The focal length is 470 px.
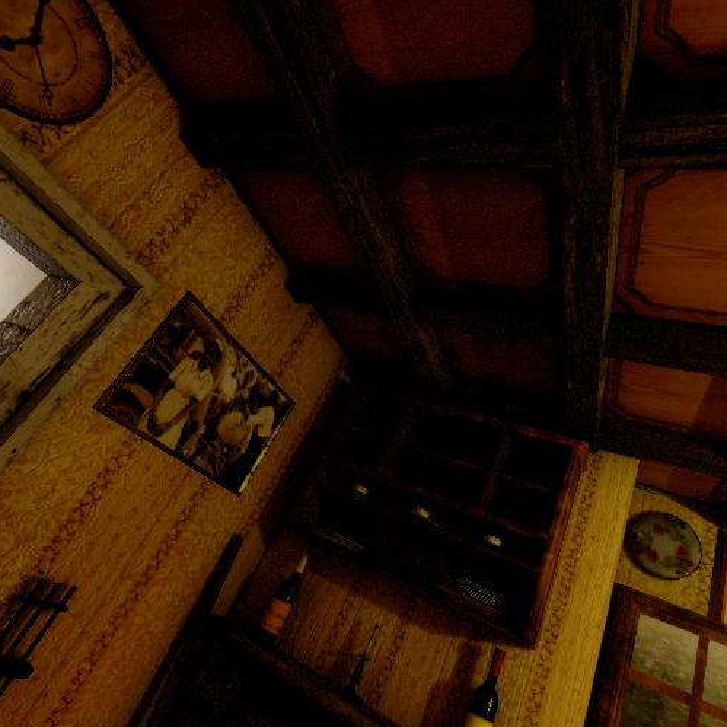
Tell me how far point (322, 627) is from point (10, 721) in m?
1.27

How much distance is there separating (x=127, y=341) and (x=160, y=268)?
0.32 metres

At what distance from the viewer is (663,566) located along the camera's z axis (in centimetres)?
253

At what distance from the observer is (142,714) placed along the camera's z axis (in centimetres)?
235

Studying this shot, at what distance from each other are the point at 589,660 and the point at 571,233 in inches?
73.4

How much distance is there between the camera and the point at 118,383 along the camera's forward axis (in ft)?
6.22

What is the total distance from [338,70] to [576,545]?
7.57 ft

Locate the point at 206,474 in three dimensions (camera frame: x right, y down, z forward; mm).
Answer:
(-754, 538, 2347)

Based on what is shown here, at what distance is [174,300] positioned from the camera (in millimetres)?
2041

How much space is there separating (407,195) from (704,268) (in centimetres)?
103

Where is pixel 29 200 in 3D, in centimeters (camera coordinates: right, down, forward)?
(-104, -51, 155)

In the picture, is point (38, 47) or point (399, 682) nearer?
point (38, 47)

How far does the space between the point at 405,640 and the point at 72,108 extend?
2600 mm

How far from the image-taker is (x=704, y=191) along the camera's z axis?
1.20 meters

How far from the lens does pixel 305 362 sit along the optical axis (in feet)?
9.29

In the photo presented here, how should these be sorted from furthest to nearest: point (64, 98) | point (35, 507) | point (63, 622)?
point (63, 622) → point (35, 507) → point (64, 98)

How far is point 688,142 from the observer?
102 cm

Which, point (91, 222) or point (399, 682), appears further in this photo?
point (399, 682)

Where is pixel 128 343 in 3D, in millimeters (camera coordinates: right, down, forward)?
(-912, -82, 1919)

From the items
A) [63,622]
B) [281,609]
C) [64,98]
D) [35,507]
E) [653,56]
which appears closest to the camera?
[653,56]

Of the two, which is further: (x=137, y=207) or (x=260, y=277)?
(x=260, y=277)

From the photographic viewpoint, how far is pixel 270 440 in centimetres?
269

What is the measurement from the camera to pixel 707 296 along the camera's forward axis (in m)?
1.47
